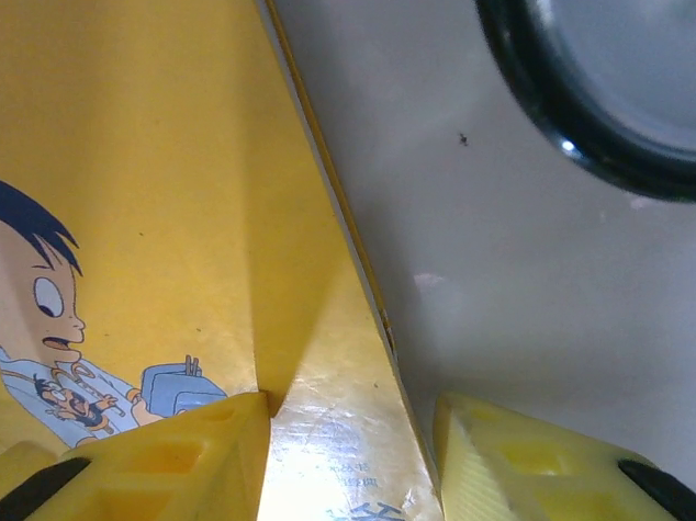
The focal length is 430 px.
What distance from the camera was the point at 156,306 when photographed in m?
0.09

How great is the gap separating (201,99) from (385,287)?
4.5 centimetres

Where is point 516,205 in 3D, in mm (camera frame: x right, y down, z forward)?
(27, -9, 69)

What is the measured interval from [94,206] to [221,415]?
44 mm

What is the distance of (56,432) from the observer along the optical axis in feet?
0.40

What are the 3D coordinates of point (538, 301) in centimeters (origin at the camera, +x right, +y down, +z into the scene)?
(3.4, 0.7, 7.7)

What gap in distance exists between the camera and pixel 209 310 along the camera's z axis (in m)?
0.08

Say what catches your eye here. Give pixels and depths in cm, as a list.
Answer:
- book (163, 161): 6.9 cm

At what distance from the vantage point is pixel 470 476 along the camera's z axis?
0.07 metres

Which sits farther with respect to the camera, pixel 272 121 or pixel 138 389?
pixel 138 389

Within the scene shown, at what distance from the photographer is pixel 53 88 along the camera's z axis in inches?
2.61

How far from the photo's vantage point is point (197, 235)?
7.4 centimetres

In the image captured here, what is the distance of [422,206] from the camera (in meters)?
0.07

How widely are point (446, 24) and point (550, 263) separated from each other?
41mm

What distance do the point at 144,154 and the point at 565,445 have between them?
83mm

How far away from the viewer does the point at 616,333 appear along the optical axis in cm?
7.6

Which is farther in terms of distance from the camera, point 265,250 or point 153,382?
point 153,382

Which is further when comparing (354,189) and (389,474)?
(389,474)
